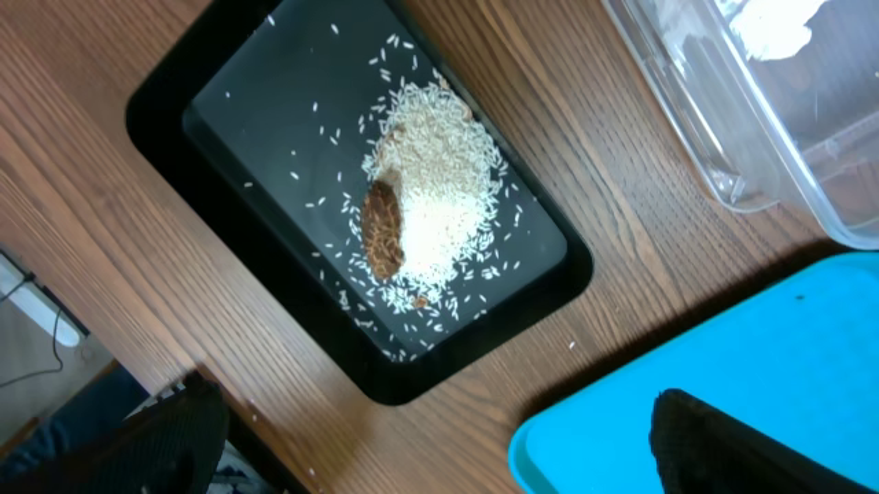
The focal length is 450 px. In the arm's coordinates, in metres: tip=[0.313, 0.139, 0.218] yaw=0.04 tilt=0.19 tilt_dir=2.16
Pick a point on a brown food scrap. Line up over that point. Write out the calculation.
Brown food scrap: at (382, 221)
Where the gripper would land: (472, 205)
Gap right in the image ~ -0.057 m
Gap up in the image ~ -0.009 m
Image right, in the arm's axes = (cos(yaw), sin(yaw)) = (cos(0.04), sin(0.04)) = (0.999, 0.040)
Image up, in the arm's axes = (-sin(yaw), cos(yaw)) = (-0.040, 0.999)
Move = gap right * image right + gap up * image up = -0.057 * (0.999, 0.040) + (-0.009) * (-0.040, 0.999) = (-0.057, -0.011) m
Goal = tip + move = (0.313, 0.139) + (-0.057, -0.011) = (0.256, 0.128) m
Length of the move = sqrt((-0.057)**2 + (-0.011)**2) = 0.058 m
Lined up to begin with (within 0.02 m)? 0.058 >= 0.02, so no
